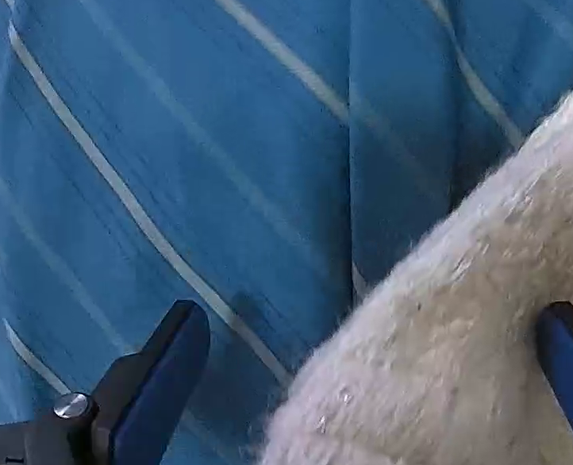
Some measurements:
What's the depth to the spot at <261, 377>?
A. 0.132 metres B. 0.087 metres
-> A
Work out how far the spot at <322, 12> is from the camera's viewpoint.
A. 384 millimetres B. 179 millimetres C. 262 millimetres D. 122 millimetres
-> D
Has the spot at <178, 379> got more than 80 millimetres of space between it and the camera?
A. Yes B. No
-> A
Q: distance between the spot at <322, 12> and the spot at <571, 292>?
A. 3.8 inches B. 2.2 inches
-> A
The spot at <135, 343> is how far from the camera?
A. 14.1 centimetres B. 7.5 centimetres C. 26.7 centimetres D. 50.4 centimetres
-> A
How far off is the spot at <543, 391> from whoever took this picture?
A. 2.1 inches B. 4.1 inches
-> B
